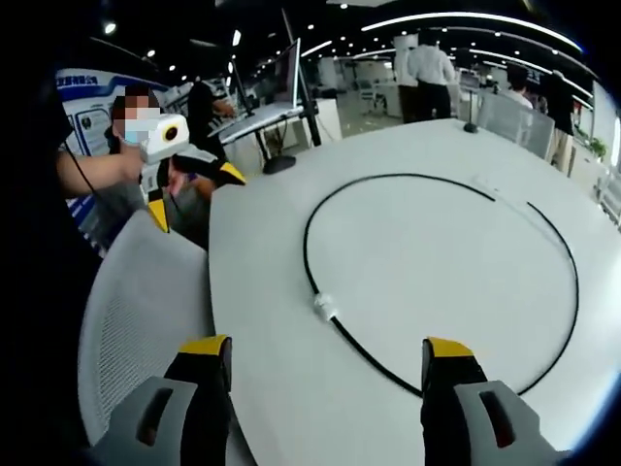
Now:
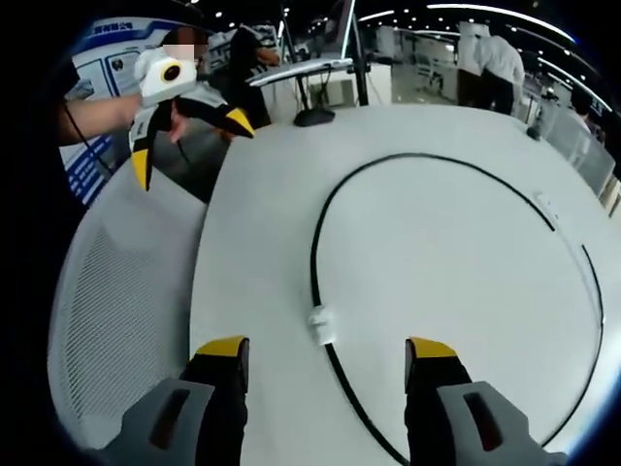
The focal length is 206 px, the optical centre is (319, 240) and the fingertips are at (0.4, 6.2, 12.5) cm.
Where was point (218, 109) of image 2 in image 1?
[212, 164]
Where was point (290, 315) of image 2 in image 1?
[298, 305]
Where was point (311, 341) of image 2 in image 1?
[319, 319]
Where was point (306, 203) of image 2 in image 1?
[288, 235]
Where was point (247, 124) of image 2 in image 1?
[239, 175]
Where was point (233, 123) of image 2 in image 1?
[227, 175]
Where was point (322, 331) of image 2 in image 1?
[325, 309]
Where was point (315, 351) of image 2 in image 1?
[324, 326]
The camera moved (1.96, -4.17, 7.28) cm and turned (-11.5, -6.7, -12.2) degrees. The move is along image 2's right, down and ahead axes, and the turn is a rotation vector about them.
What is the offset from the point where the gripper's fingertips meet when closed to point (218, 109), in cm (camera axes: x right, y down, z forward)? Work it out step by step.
Match in image 1: (212, 164)
Lens distortion: too large to triangulate
Depth by eye: about 19.5 cm
Right of the camera: about -12.5 cm
Down from the camera: about -16.4 cm
Offset = (right, down, depth) - fingertips = (-12.5, -16.4, 19.5) - (0.4, 6.2, 12.5) = (-12.9, -22.6, 7.0) cm
Between the fingers? no
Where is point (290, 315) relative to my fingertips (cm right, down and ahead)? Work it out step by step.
Match in image 1: (298, 305)
Lens distortion: small
Corrected for the turn = (298, 305) rotated by (11.5, 6.7, 12.2) degrees = (314, 259)
Shift in y = 259 - 315 = -56 px
Pixels from centre = 259 - 240 = 19 px
Depth = (focal length * move down - pixels from centre * move ahead) / shift = (206 * (-4.17) - 19 * 7.28) / (-56) = (-859.02 - 138.32) / (-56) = -997.34 / (-56) = 17.8 cm
Right of the camera: about -2.6 cm
Down from the camera: about 6.8 cm
Offset = (right, down, depth) - fingertips = (-2.6, 6.8, 17.8) - (0.4, 6.2, 12.5) = (-3.0, 0.6, 5.3) cm
Between the fingers? no
